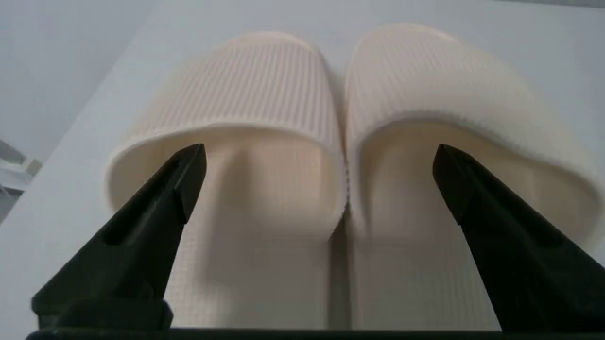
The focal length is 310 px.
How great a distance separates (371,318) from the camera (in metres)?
0.145

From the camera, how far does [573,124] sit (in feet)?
0.695

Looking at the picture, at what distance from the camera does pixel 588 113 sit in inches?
8.48

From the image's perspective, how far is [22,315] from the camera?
0.154m

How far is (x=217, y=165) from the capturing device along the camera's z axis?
0.553 feet

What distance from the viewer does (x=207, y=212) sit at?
6.38 inches
